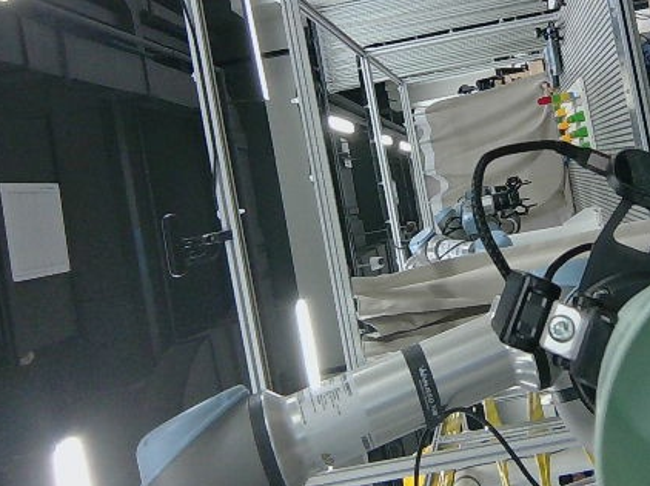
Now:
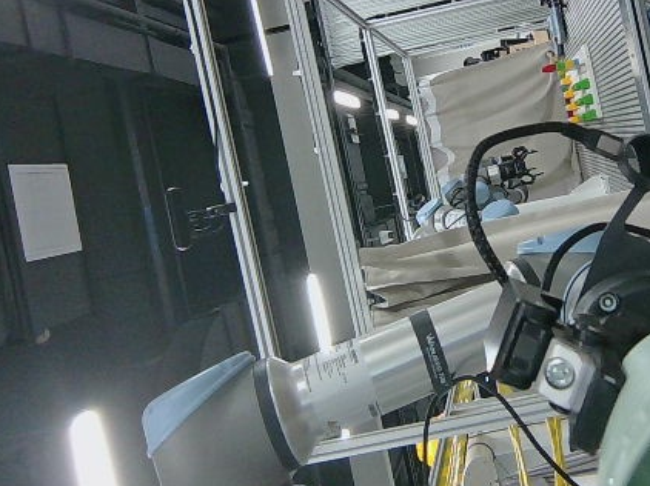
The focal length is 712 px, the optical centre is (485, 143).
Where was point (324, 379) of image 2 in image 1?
[318, 411]
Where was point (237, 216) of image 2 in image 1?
[233, 243]
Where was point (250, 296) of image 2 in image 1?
[243, 324]
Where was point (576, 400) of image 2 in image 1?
moved
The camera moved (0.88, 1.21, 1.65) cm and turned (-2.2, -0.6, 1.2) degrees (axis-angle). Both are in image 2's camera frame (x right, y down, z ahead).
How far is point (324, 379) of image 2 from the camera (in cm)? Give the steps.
Match in image 1: (318, 411)
Lens distortion: small
Without the rotation = (318, 411) rotated by (2.2, 0.6, -1.2) degrees = (333, 383)
Disparity in x = 333 − 324 = 9 px, too small to triangulate
Estimated depth ≈ 61.6 cm
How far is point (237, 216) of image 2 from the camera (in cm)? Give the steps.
Match in image 1: (233, 243)
Lens distortion: small
Without the rotation = (233, 243) rotated by (2.2, 0.6, -1.2) degrees = (244, 220)
Disparity in x = 244 − 237 = 7 px, too small to triangulate
Estimated depth ≈ 142.8 cm
